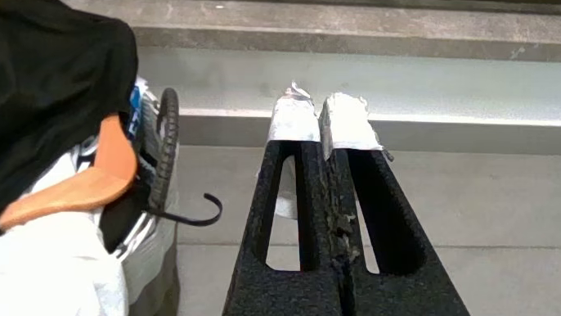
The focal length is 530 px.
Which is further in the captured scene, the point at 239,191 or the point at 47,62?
the point at 239,191

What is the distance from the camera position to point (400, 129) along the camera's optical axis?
38.68 inches

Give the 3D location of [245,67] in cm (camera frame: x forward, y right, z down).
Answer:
(91.2, -6.0, -15.7)

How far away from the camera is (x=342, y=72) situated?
917 mm

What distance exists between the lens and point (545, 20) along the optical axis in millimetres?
882

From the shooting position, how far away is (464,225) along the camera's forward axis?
2.942 feet

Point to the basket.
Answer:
[152,295]

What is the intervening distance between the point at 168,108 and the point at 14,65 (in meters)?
0.162

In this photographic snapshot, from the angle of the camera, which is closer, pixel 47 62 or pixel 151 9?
pixel 47 62

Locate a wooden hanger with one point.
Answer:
(90, 183)

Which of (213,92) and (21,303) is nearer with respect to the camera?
(21,303)

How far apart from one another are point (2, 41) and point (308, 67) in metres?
0.496

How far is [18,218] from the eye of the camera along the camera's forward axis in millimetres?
455

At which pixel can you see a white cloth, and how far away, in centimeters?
(33,300), 39.4 centimeters

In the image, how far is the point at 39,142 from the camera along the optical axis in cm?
51.6

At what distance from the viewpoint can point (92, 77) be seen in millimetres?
591

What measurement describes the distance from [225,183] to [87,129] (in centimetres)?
41.4

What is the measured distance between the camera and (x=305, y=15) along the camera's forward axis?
33.78 inches

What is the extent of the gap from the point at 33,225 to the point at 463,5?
74.4 centimetres

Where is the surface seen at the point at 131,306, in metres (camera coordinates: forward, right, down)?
(0.543, -0.151, 0.150)
